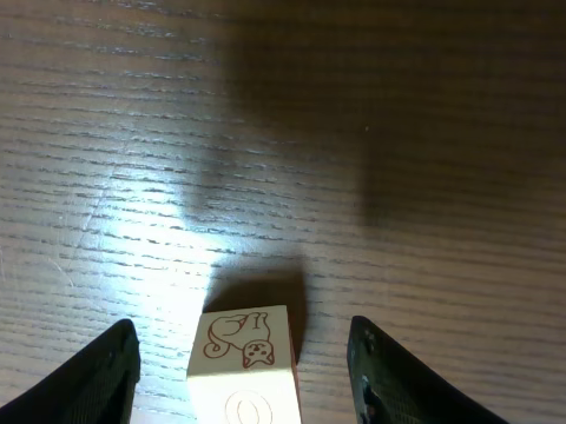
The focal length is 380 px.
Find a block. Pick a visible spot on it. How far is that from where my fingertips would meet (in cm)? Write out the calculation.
Where the fingertips would meet: at (235, 350), depth ≈ 9.5 cm
Block: at (241, 370), depth ≈ 10.3 cm
Forward = object depth - fingertip depth = 10.3 - 9.5 = 0.8 cm
Right of the fingertips ≈ 0.2 cm
Down from the fingertips ≈ 0.9 cm
Straight-line distance = √(forward² + right² + down²) = √(0.8² + 0.2² + 0.9²) = 1.2 cm
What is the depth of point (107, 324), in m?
0.14
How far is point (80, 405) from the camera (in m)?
0.06
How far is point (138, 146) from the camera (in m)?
0.11
